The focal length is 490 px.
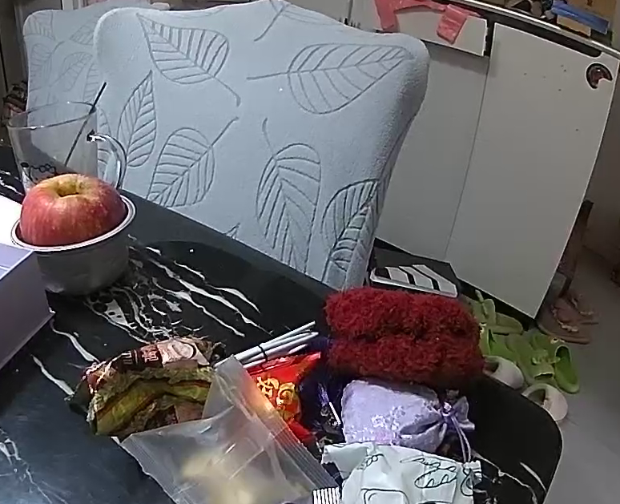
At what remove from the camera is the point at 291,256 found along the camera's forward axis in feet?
1.762

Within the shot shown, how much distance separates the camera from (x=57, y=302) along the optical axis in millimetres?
334

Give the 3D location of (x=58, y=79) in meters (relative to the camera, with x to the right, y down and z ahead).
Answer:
(-0.485, -0.381, 0.880)

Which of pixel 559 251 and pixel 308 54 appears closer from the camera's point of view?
pixel 308 54

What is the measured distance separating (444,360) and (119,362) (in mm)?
166

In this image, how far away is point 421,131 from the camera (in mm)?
1560

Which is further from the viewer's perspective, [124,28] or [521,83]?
[521,83]

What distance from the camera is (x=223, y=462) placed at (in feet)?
0.673

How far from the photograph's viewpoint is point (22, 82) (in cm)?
222.8

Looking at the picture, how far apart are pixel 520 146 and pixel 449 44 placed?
14.18 inches

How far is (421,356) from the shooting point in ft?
0.809

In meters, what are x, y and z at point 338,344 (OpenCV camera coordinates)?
(0.016, 0.051, 0.273)

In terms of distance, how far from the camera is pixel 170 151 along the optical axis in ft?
1.935

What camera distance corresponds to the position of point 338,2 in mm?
1538

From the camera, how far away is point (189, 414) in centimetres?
23.8

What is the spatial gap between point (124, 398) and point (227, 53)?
475 mm

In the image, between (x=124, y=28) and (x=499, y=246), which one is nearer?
(x=124, y=28)

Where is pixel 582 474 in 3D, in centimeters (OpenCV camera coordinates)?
(78.7, 53.5, 110.5)

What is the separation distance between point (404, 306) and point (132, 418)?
15.0cm

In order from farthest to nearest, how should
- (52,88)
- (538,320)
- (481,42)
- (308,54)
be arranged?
1. (538,320)
2. (481,42)
3. (52,88)
4. (308,54)

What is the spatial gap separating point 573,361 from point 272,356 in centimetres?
159.7

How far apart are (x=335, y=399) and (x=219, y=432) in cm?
8.2

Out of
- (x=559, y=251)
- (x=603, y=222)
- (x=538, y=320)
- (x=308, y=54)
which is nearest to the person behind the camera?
(x=308, y=54)
